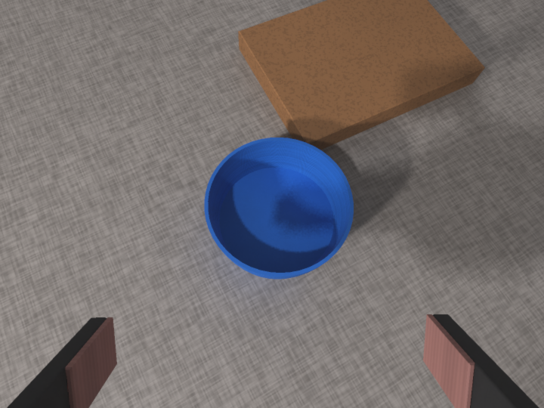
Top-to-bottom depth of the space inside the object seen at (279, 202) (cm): 3.1
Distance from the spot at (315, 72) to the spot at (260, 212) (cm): 11.9
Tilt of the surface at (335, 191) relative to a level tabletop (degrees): 81
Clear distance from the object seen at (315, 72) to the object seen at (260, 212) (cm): 1.2
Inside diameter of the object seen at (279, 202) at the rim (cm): 8.8
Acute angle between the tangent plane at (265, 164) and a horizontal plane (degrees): 79
